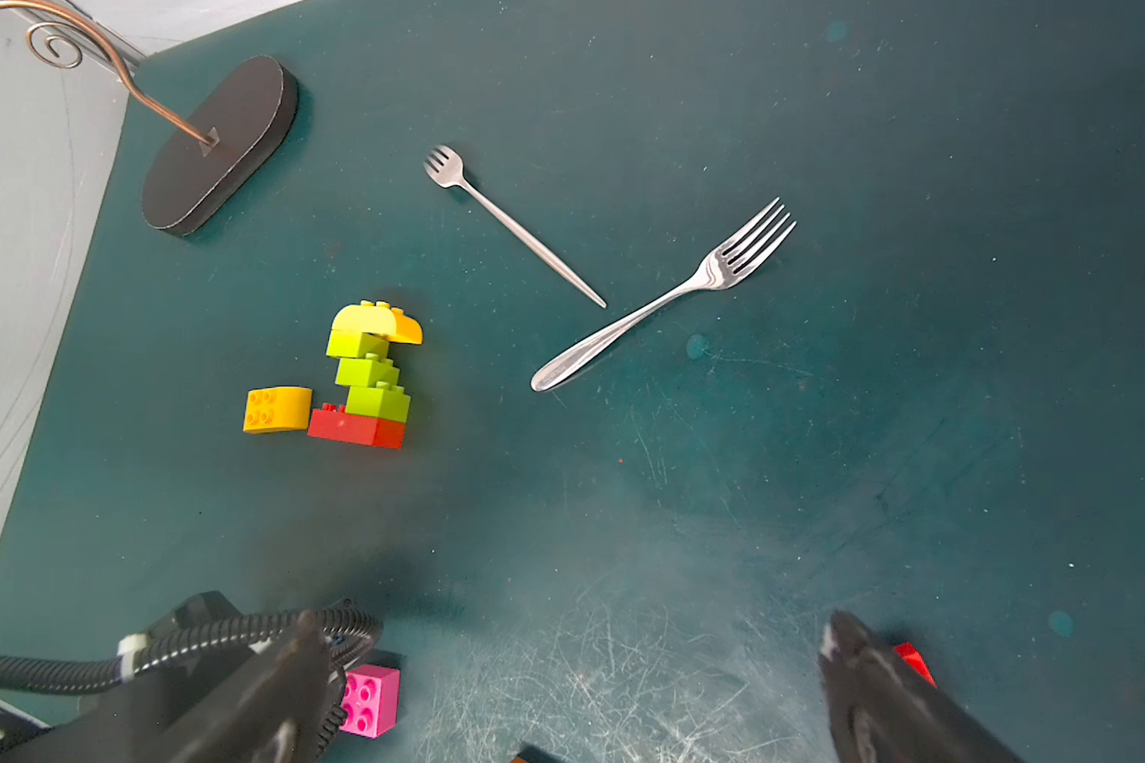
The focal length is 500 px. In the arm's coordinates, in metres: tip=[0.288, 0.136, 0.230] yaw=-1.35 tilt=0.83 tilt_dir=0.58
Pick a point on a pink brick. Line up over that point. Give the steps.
Pink brick: at (369, 698)
Going straight down, the gripper lands at: (702, 570)
Error right in the picture ≈ -0.212 m
Error up in the picture ≈ -0.077 m
Picture right, in the arm's axes = (cos(yaw), sin(yaw)) = (cos(-1.35), sin(-1.35)) = (0.219, -0.976)
Picture up, in the arm's axes = (-sin(yaw), cos(yaw)) = (0.976, 0.219)
Move = error right × picture right + error up × picture up = -0.212 × (0.219, -0.976) + (-0.077) × (0.976, 0.219) = (-0.122, 0.190) m
Target = tip + move = (0.288, 0.136) + (-0.122, 0.190) = (0.166, 0.326) m
Distance to move = √((-0.122)² + 0.190²) = 0.226 m
Lined up to begin with (within 0.02 m)? 0.226 ≥ 0.02, so no
